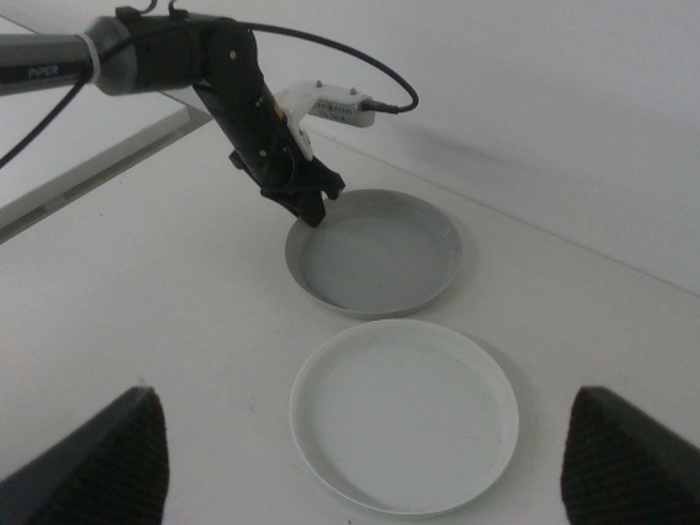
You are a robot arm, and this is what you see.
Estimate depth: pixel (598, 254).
70.9 centimeters
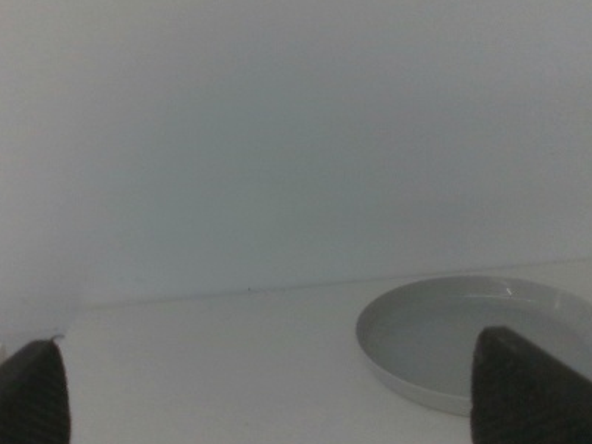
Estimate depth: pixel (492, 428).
11.3 centimeters
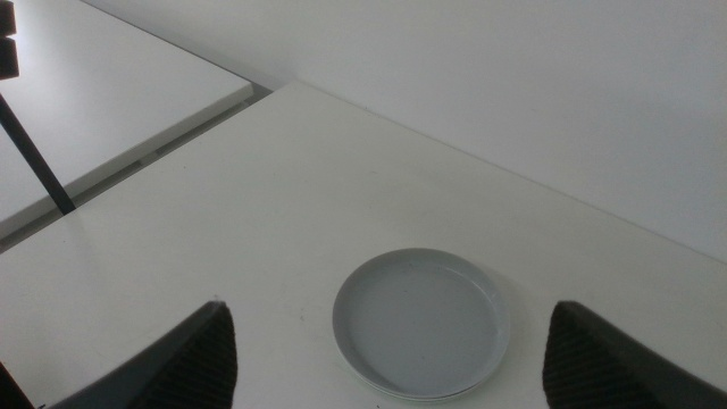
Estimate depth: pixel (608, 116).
59.8 centimeters
